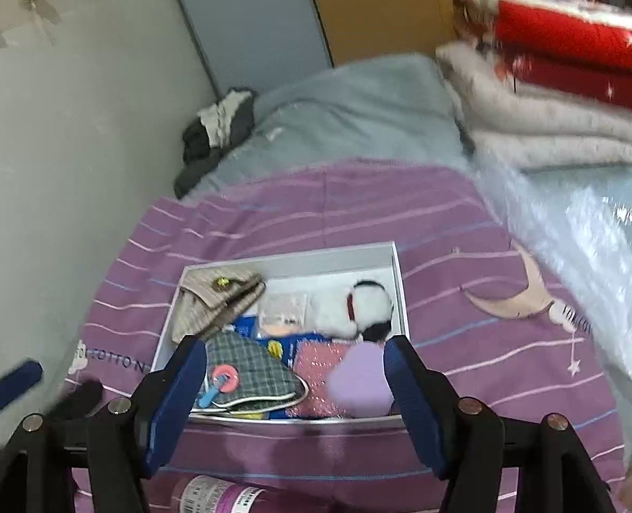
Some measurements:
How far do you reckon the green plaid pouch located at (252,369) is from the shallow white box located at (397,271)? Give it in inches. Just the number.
6.7
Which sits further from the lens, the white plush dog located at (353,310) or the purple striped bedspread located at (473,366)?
white plush dog
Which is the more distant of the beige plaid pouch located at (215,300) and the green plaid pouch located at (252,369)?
beige plaid pouch
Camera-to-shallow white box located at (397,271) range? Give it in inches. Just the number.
12.9
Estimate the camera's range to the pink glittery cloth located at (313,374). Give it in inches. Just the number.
11.3
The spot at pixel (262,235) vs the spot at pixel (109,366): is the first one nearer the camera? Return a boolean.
false
